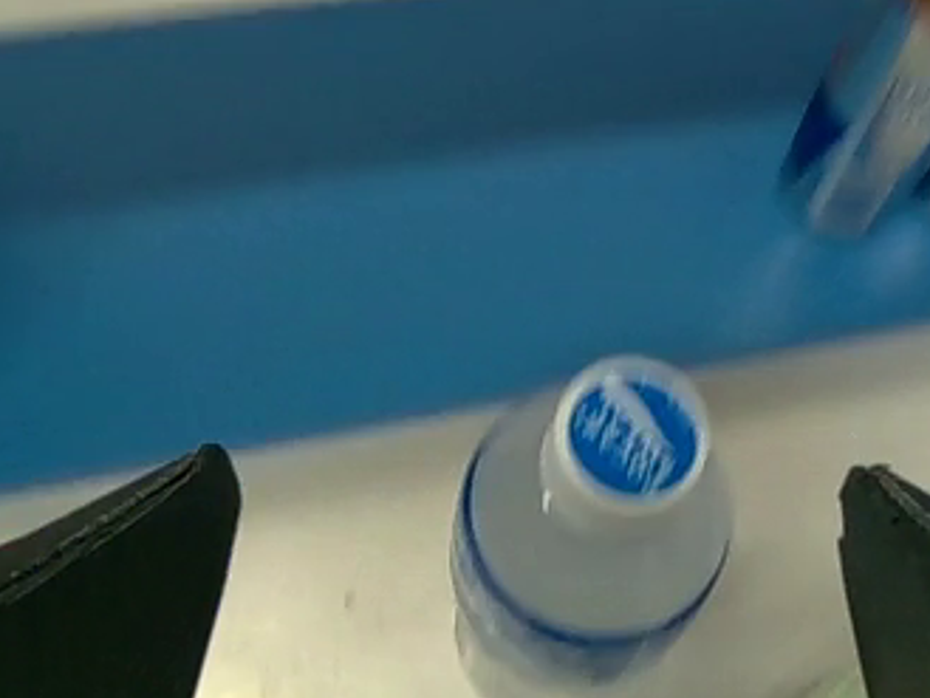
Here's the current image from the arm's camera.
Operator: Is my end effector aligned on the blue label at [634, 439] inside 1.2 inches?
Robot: no
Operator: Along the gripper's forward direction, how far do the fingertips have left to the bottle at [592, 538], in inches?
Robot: approximately 1.1 inches
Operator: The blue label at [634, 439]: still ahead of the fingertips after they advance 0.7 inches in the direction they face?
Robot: yes
